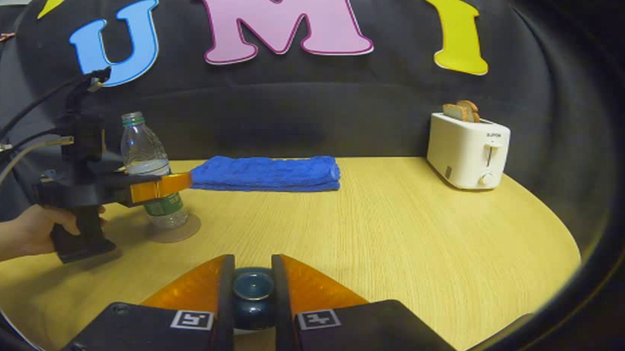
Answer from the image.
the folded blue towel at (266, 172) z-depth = 537 millimeters
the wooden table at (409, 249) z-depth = 317 millimeters
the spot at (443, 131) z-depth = 521 millimeters
